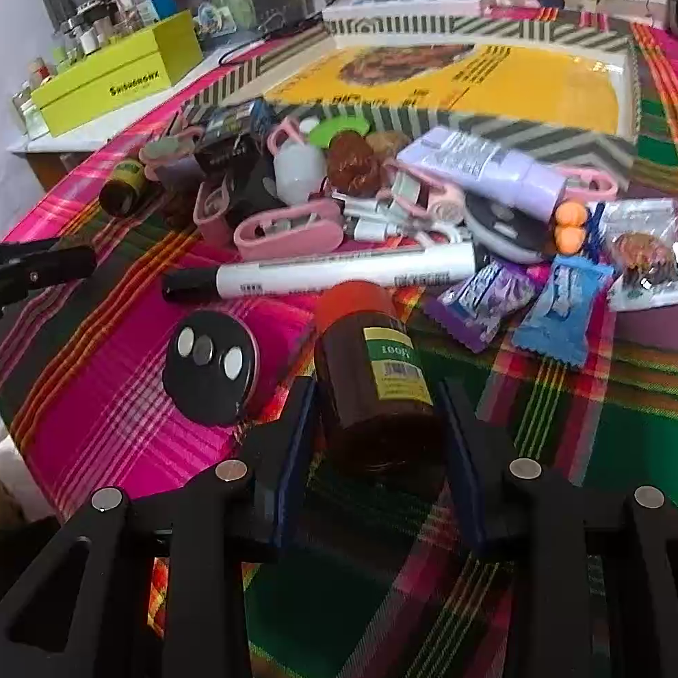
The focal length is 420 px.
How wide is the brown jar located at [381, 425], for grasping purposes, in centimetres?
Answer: 2.7 centimetres
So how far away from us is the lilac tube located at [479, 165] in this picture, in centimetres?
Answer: 16.0 centimetres
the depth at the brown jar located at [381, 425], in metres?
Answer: 0.095 metres
